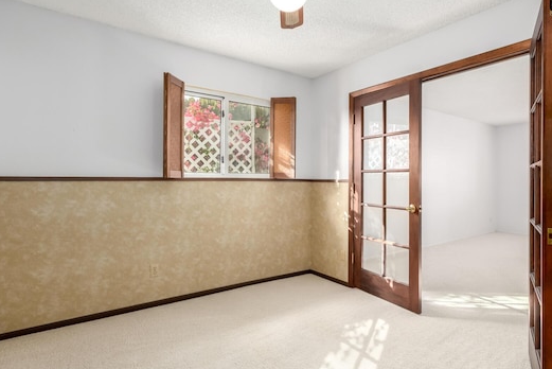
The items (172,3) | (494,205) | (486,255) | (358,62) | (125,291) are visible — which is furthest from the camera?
(494,205)

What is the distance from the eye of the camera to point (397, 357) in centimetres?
211

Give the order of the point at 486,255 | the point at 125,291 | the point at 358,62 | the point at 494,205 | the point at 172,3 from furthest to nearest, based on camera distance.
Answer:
the point at 494,205
the point at 486,255
the point at 358,62
the point at 125,291
the point at 172,3

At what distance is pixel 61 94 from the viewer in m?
2.67

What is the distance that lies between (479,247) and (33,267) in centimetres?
630

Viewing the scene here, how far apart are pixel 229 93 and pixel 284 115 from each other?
702 mm

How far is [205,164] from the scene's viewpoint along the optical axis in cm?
351

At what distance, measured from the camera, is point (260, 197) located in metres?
3.76

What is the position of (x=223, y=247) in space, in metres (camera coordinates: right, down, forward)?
(-0.57, 0.68, 3.49)

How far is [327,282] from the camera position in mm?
3780

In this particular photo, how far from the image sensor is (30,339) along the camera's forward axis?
8.11 ft

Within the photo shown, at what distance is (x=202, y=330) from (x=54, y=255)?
4.34 ft

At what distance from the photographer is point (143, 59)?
303 cm

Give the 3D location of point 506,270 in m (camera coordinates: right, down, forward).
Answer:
(3.09, 1.15, 4.09)

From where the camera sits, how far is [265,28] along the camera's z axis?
280 centimetres

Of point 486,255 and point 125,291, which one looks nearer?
point 125,291

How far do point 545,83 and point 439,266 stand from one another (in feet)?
11.6

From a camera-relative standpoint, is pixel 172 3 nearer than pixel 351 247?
Yes

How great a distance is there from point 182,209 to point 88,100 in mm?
1254

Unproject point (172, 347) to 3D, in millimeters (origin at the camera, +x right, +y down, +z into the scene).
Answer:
(-737, 1162, 2338)

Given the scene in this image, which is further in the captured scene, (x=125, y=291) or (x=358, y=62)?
(x=358, y=62)

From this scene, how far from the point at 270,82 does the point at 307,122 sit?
2.30 feet

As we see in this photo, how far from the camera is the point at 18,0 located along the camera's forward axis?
2.51 m
